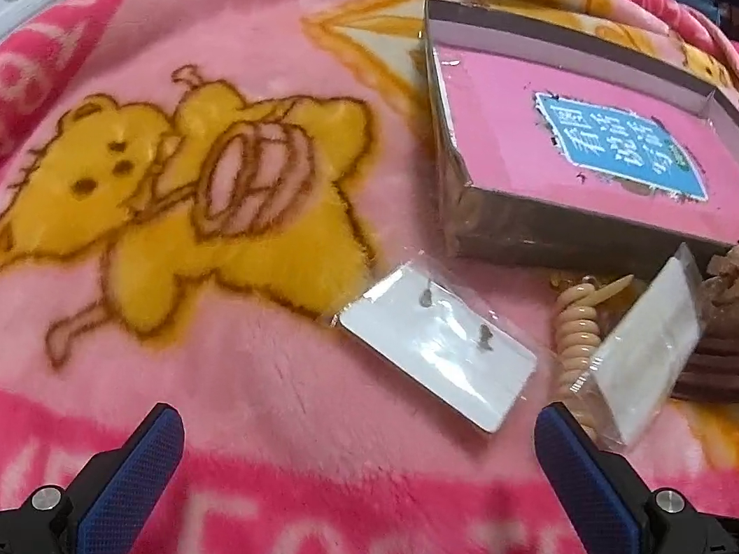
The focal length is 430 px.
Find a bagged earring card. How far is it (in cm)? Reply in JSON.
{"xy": [413, 317], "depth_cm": 14.9}
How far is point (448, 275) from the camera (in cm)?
17.5
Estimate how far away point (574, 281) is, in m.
0.169
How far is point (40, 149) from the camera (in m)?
0.204
